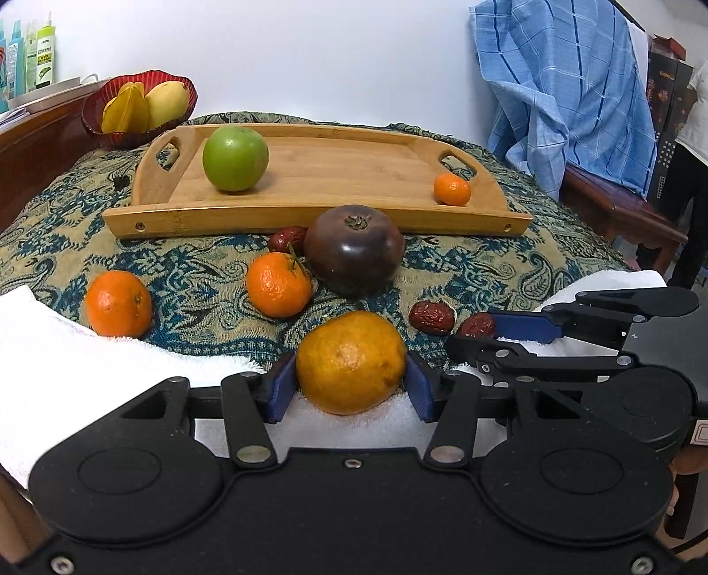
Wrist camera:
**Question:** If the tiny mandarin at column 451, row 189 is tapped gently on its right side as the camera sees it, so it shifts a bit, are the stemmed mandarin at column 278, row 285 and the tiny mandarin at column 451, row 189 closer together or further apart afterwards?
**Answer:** Closer together.

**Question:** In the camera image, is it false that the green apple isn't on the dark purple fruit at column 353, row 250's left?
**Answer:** Yes.

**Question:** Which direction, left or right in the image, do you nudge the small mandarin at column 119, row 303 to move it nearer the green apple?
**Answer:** Right.

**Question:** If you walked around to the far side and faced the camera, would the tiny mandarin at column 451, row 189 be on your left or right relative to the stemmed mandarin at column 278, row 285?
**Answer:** Left.

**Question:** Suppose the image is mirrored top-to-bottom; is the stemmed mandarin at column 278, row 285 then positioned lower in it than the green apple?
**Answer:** No.

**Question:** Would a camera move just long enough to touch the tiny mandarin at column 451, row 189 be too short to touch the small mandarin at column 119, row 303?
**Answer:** No.

